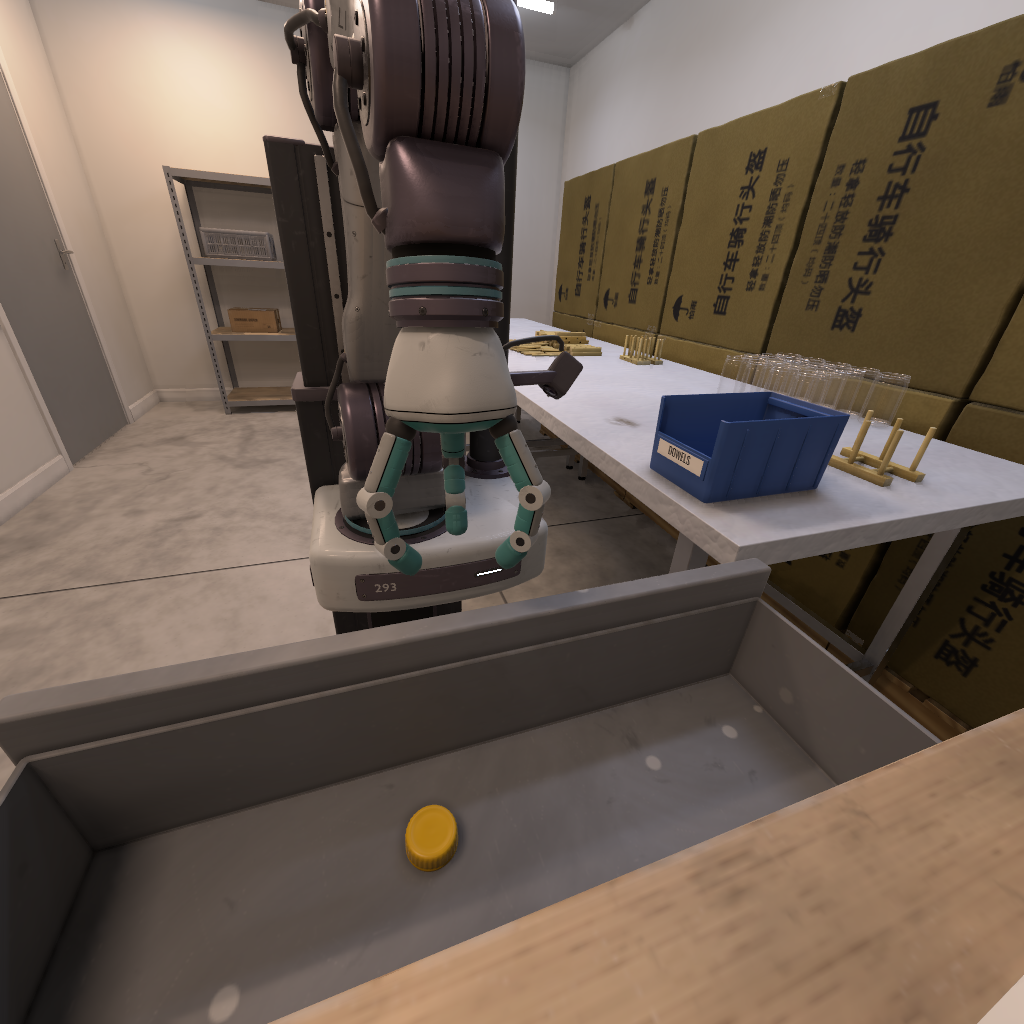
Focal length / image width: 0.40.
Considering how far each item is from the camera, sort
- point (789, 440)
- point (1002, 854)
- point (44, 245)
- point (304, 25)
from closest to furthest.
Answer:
point (1002, 854)
point (304, 25)
point (789, 440)
point (44, 245)

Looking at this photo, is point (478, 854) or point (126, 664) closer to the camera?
point (478, 854)

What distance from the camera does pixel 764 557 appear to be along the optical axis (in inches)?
22.99

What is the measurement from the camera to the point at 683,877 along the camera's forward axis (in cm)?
13.2

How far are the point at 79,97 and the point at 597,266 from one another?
3.33 m

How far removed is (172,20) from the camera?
2690 mm

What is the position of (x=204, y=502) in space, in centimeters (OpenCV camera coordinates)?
(-147.0, -4.5, 213.3)

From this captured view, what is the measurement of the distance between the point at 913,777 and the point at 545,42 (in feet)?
14.48

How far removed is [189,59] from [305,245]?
12.668ft

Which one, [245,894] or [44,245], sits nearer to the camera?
[245,894]

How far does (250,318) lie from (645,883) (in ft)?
12.87

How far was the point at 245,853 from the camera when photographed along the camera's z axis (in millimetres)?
263

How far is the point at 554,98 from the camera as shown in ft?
11.41

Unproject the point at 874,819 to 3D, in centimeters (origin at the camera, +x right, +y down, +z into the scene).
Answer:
(12.2, 10.3, 15.0)

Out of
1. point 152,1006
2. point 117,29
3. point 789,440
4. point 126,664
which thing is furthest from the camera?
point 117,29

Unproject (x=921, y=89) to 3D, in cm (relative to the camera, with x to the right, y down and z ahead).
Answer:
(93.7, -96.7, 102.2)

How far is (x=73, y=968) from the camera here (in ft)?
0.71

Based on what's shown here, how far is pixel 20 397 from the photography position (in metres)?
2.08

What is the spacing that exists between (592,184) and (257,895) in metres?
2.90

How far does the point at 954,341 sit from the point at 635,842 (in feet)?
4.36

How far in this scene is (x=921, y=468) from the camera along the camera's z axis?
844 millimetres

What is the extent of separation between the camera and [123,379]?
9.991 feet

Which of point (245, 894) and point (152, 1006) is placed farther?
point (245, 894)
